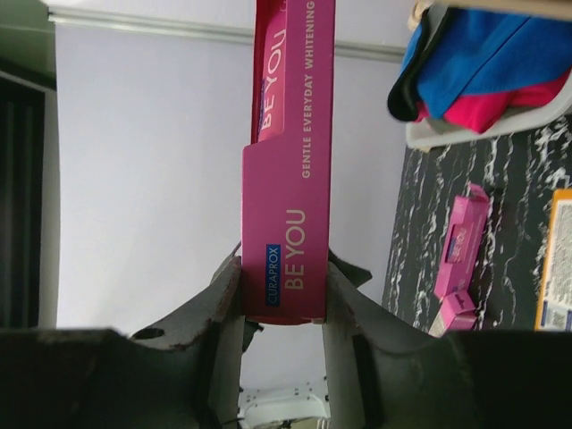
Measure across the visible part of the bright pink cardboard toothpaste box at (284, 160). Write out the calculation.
Actual size ≈ 3.1 cm
Edge pixels: (243, 160), (329, 162)
Size in pixels = sqrt((329 - 243)^2 + (162 - 160)^2) = 86 px
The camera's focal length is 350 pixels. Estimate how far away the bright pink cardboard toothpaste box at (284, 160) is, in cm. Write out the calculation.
Distance = focal length * actual size / size in pixels = 350 * 3.1 / 86 = 12.6 cm
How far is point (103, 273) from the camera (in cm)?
100.6
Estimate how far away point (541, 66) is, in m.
0.26
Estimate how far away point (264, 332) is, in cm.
102.4
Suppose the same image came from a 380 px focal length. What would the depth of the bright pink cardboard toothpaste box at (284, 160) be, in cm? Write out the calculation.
Distance = focal length * actual size / size in pixels = 380 * 3.1 / 86 = 13.7 cm
